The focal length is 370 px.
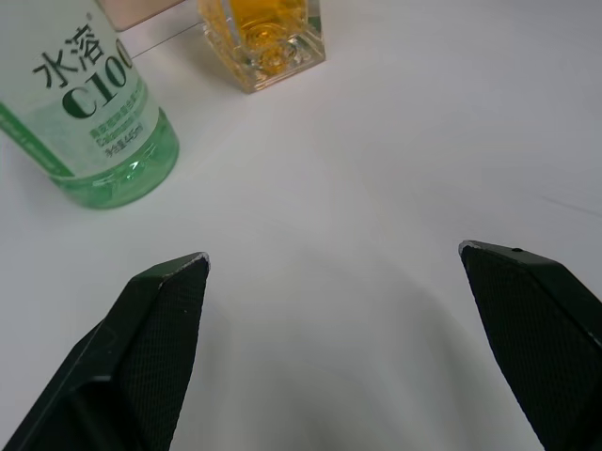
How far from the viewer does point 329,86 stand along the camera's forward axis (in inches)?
8.70

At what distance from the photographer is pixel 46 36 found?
0.126m

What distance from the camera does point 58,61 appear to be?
0.430 feet

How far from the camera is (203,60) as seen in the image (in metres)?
0.256

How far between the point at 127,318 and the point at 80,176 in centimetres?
12.1

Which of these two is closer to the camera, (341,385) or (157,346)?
(157,346)

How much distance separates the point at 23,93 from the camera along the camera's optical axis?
5.12 inches

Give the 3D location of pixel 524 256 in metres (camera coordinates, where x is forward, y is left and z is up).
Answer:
(0.080, -0.049, -0.007)

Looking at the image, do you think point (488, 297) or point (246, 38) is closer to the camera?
point (488, 297)

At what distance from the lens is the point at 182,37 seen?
280mm

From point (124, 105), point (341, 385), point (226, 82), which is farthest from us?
point (226, 82)

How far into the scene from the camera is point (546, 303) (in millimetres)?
66

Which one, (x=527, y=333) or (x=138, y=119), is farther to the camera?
(x=138, y=119)

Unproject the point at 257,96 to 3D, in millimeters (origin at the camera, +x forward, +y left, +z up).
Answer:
(225, 27, 78)

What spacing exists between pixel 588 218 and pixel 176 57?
26.3cm

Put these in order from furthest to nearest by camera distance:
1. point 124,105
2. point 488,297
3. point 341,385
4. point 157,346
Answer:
point 124,105 > point 341,385 > point 488,297 > point 157,346

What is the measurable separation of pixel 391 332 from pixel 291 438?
1.86 inches

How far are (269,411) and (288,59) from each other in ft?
0.588

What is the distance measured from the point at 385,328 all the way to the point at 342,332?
0.015 m

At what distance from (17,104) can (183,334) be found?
113 mm

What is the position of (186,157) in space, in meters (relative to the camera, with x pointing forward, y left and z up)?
(0.208, 0.064, 0.038)

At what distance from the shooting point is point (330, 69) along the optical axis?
230 mm

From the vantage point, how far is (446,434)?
0.105 metres
